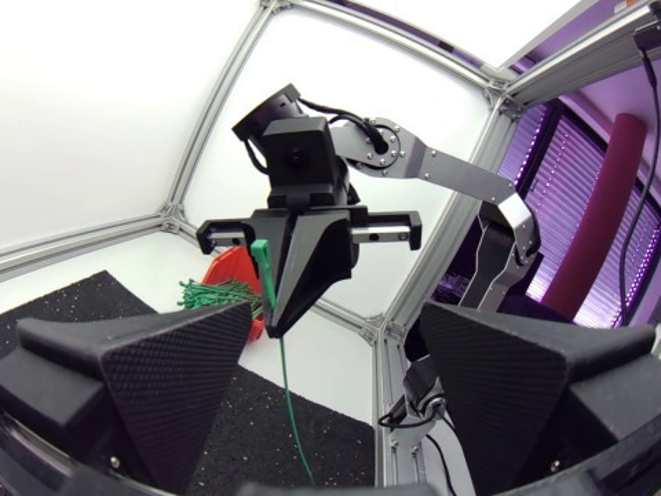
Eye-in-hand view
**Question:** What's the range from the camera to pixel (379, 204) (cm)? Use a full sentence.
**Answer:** Pixel (379, 204) has a depth from the camera of 79.9 centimeters.

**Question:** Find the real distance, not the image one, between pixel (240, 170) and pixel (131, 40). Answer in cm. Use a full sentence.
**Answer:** Pixel (240, 170) and pixel (131, 40) sit about 47.2 centimeters from each other.

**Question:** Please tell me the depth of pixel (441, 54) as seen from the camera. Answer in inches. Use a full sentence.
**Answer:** Pixel (441, 54) lies at roughly 25.9 inches from the camera.

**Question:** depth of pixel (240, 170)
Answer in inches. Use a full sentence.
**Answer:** Looking through the camera, pixel (240, 170) is about 32.3 inches away.

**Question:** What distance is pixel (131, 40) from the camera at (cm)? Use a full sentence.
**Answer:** The estimated depth of pixel (131, 40) from the camera is 39.2 centimeters.

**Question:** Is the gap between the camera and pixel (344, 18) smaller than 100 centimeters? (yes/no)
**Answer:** Yes

